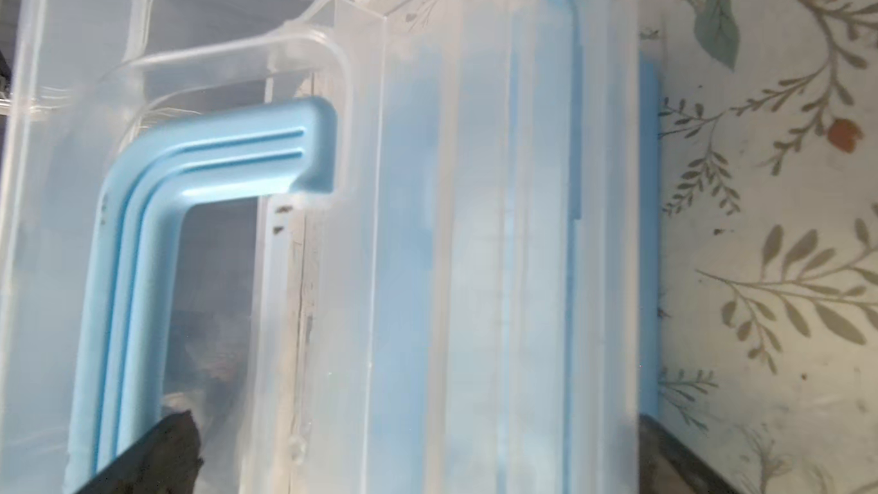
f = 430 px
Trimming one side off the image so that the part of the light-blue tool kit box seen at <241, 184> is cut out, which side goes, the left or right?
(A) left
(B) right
(A) left
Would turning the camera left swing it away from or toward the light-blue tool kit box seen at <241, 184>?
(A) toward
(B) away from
(A) toward
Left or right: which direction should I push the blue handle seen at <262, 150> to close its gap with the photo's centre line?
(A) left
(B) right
(B) right
